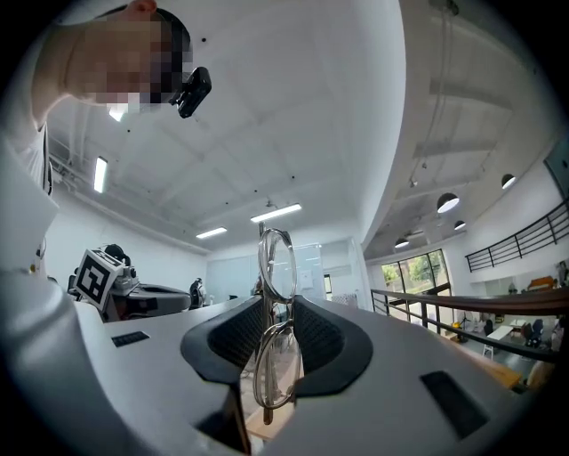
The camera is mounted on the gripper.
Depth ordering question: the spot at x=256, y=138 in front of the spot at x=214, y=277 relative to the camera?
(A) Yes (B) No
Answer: (A)
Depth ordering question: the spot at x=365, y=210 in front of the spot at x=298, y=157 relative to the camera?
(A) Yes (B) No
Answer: (A)
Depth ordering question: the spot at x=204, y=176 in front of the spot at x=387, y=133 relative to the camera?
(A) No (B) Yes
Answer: (A)
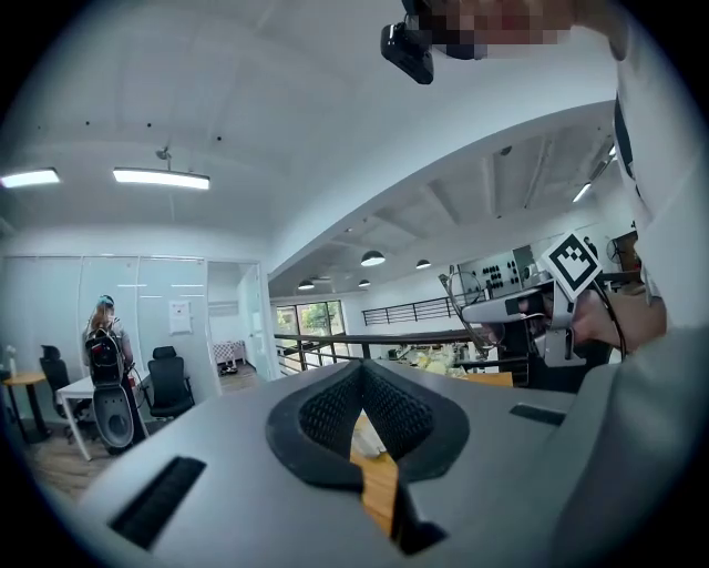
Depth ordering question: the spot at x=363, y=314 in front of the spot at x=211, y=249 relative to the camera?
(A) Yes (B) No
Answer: (B)
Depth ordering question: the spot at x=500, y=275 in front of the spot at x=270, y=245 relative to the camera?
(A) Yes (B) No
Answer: (B)
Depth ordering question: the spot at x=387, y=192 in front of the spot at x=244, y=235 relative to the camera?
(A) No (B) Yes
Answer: (B)
